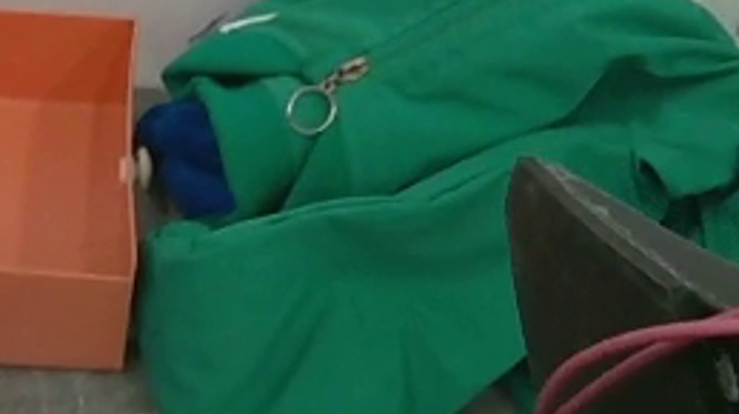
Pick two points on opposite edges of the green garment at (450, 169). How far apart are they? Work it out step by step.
True size ≈ 27.2 cm
Edge pixels: (141, 333), (722, 26)
Size in the image = sqrt((722 - 141)^2 + (333 - 26)^2) = 657 px
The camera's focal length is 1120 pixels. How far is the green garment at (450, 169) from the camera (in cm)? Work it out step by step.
Distance = focal length * true size / size in the image = 1120 * 27.2 / 657 = 46.4 cm
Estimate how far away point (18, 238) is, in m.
0.524
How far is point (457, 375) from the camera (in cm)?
44.6
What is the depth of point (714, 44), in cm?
45.9
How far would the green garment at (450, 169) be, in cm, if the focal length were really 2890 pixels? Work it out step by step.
Distance = focal length * true size / size in the image = 2890 * 27.2 / 657 = 119.6 cm
